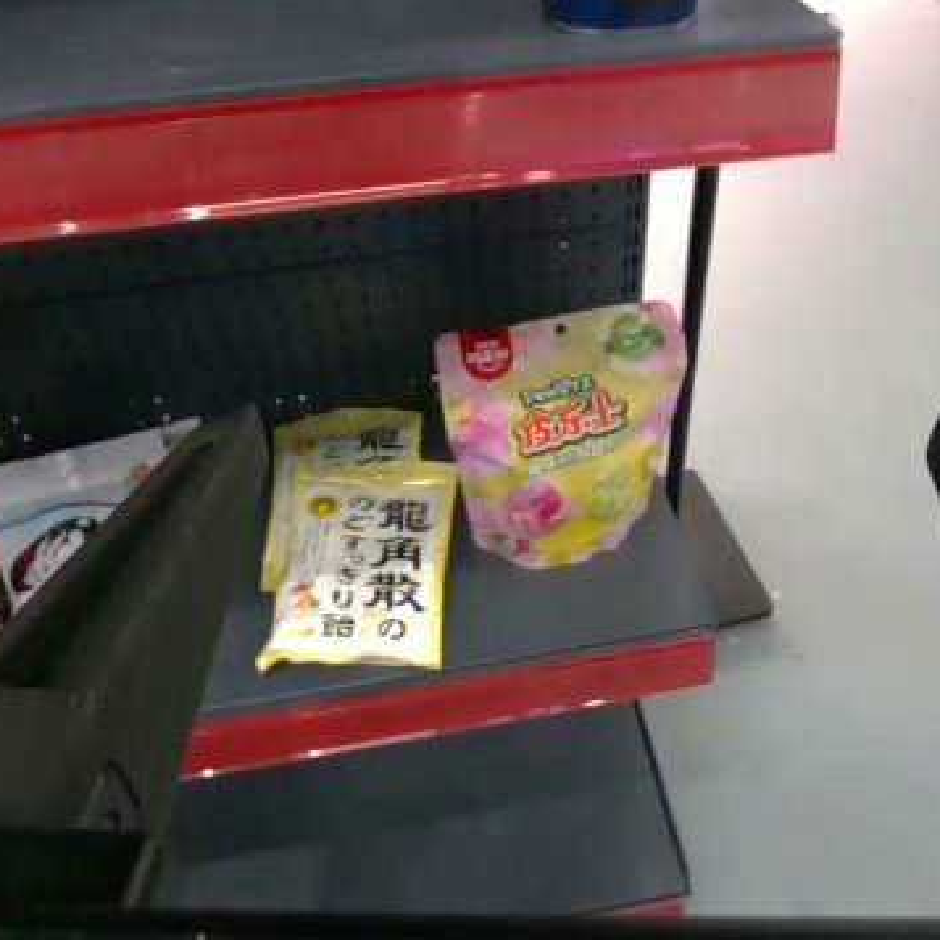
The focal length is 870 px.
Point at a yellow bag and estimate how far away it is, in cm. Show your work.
Position in the image: (362, 593)
Opposite edges: (292, 561), (444, 575)
Span in pixels = √((444 - 292)² + (575 - 561)²) = 153 px
Physical span ≈ 11.7 cm
Distance = focal length × physical span / span in pixels = 870 × 11.7 / 153 = 66.5 cm
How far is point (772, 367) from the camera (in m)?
1.657
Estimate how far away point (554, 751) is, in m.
1.025
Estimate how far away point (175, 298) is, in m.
0.711
